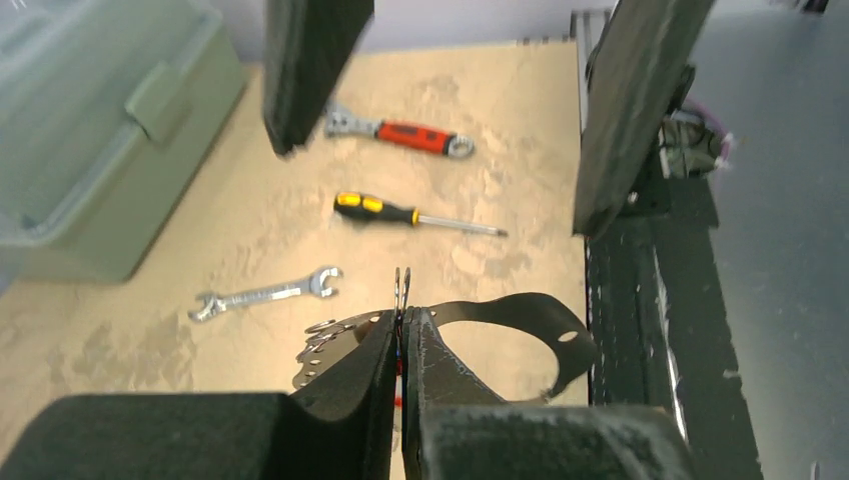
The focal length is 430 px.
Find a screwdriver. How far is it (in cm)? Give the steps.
Position in the image: (360, 207)
Opposite edges: (334, 203), (490, 226)
Size in pixels = √((490 - 334)² + (226 - 203)²) = 158 px
Real size ≈ 17.6 cm
Depth = focal length · real size / size in pixels = 430 · 17.6 / 158 = 47.9 cm
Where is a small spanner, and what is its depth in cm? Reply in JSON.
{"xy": [216, 302], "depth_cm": 47.1}
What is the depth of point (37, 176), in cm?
41.6
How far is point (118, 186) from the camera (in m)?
0.481
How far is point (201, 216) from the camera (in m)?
0.557
